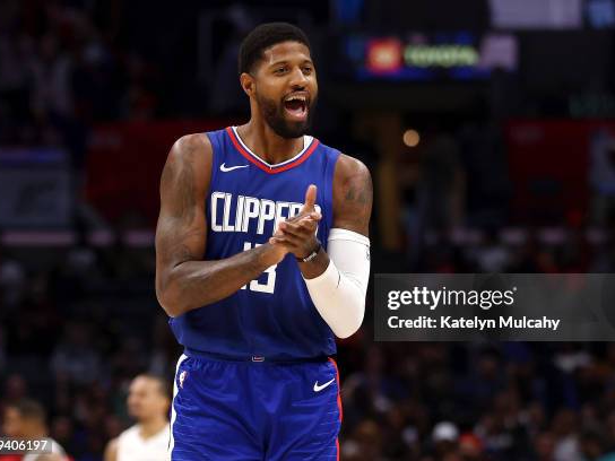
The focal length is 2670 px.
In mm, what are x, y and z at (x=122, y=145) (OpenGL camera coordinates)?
(-2211, 1021, -31894)

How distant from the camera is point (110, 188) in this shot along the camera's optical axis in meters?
32.3

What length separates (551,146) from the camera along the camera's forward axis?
3168 cm

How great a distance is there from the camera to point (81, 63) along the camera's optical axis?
1400 inches

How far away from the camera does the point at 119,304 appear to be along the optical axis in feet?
103

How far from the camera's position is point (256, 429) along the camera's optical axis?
8367mm

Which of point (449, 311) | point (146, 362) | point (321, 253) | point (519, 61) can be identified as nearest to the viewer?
point (321, 253)

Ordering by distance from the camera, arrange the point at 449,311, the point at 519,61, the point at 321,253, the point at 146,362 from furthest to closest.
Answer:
1. the point at 519,61
2. the point at 146,362
3. the point at 449,311
4. the point at 321,253

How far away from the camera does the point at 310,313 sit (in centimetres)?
854

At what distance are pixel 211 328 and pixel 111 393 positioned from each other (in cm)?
1799

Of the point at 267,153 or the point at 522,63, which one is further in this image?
the point at 522,63

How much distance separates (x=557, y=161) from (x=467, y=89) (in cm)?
138

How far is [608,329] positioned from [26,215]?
75.7 feet

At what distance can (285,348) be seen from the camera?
8492 millimetres

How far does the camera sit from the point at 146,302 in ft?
104

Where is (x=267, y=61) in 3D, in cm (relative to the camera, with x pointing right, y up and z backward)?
(-13, 53, -843)

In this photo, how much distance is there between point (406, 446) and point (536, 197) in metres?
9.80

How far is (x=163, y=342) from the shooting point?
1072 inches

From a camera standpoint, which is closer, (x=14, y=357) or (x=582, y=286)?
(x=582, y=286)

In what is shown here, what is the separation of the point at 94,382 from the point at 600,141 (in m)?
7.61

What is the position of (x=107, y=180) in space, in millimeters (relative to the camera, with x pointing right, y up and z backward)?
(-2414, 609, -32254)

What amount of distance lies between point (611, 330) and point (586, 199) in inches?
880

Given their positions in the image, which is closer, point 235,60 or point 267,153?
point 267,153
